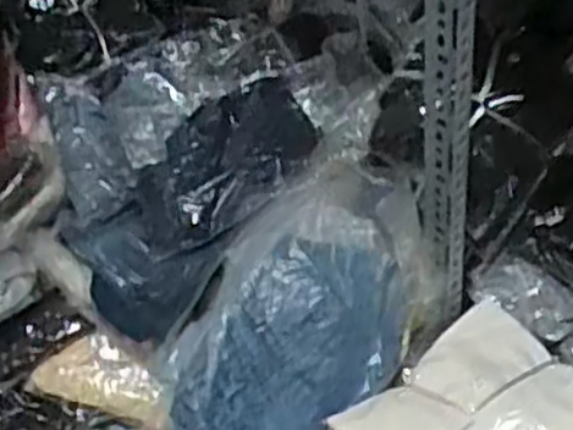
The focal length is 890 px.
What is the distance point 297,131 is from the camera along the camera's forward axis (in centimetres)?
111.9

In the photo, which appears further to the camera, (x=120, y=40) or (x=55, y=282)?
(x=120, y=40)

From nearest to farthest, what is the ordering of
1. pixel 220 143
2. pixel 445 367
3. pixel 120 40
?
1. pixel 445 367
2. pixel 220 143
3. pixel 120 40

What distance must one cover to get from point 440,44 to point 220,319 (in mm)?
389

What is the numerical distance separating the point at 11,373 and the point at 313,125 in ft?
1.561

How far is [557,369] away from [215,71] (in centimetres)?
58.7

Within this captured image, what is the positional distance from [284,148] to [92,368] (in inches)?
13.94

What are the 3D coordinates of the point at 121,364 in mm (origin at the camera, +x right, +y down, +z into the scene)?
(-198, 180, 1068)

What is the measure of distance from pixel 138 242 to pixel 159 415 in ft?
0.683

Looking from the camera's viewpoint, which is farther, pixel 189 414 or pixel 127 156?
pixel 127 156

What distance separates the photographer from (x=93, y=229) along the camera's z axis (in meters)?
1.101

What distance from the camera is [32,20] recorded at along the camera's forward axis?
4.285ft

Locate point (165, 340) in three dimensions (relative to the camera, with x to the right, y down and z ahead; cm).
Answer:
(-14.4, 15.0, 105.7)

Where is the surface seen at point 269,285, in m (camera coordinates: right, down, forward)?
(-0.020, 0.082, 1.026)

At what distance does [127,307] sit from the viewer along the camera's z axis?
1052 mm

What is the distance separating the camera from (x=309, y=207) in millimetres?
1056

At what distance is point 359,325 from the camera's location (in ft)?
3.432

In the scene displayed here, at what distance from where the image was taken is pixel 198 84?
1203 millimetres

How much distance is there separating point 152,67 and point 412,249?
1.506 ft

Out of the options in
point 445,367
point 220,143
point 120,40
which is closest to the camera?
point 445,367

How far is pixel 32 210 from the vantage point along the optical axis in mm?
1122

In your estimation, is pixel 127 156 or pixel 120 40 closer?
pixel 127 156

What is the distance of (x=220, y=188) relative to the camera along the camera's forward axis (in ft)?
3.548
